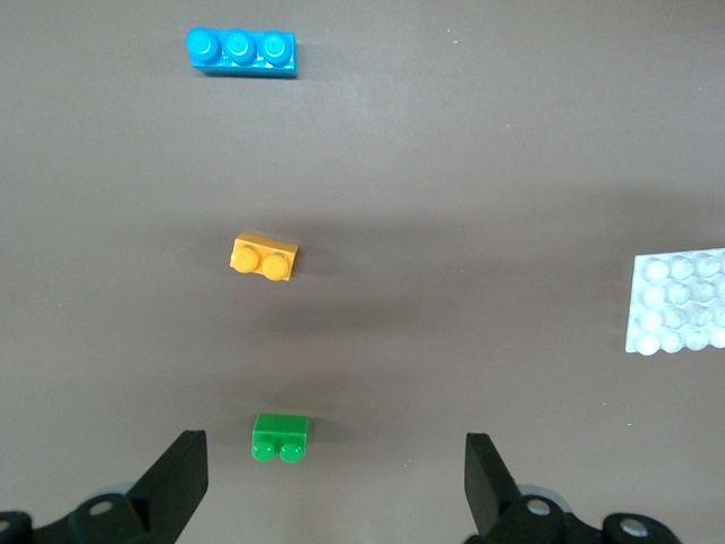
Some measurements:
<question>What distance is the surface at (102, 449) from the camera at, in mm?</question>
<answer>546 millimeters.</answer>
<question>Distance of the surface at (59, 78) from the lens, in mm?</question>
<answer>427 millimeters.</answer>
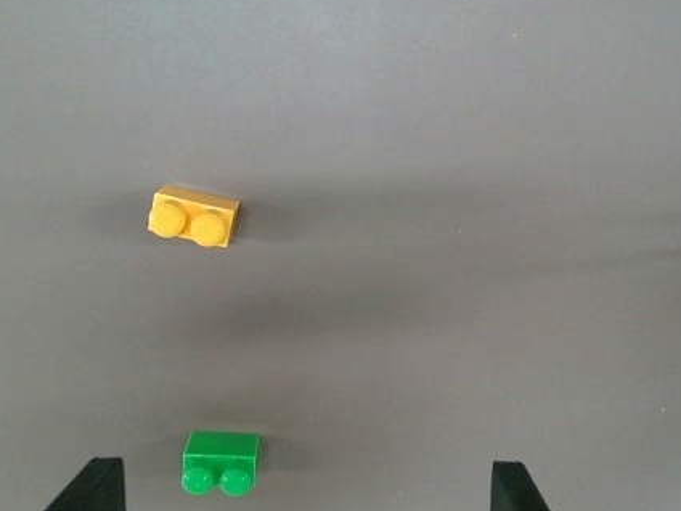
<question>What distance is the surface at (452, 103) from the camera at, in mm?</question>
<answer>508 millimeters.</answer>
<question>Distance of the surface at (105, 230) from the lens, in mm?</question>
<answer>521 millimeters.</answer>
